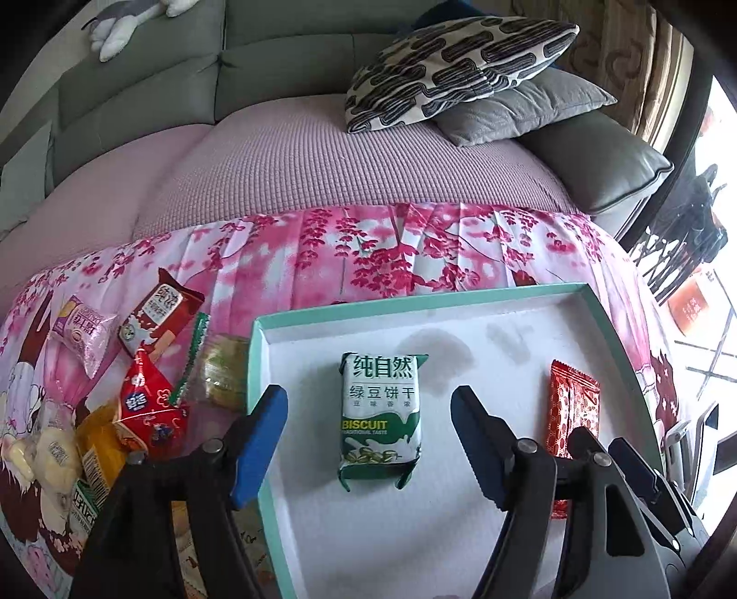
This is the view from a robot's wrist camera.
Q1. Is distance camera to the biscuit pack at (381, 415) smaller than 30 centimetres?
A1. Yes

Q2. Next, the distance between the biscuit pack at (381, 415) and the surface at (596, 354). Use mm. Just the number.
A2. 216

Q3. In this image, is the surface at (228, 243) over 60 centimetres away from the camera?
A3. No

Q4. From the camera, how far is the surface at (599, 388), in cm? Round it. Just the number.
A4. 17

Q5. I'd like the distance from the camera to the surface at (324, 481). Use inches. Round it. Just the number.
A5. 5

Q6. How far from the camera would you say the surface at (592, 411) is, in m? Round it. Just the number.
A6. 0.16

